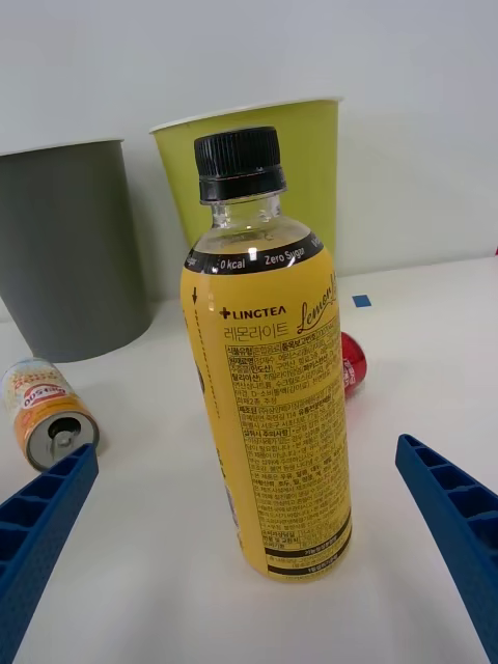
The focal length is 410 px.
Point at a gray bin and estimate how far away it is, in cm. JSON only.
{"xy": [70, 266], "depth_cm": 43.7}
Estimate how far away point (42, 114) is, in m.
0.504
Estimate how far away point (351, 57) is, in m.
0.478
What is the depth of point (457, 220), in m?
0.568
